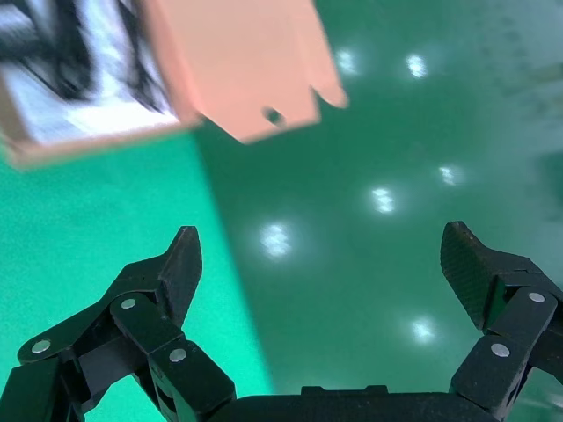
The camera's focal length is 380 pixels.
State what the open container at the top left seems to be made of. It seems to be made of cardboard.
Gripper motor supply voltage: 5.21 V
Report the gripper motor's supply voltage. 5.21 V
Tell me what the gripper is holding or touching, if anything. Nothing
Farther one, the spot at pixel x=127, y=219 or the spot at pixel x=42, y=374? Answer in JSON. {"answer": "spot at pixel x=127, y=219"}
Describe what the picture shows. Two black gripper fingers are spread over a glossy dark green surface with light reflections, beside a brighter green area and an open cardboard box with black cords inside.
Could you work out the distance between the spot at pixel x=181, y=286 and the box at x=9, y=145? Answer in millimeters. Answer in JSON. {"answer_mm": 322}
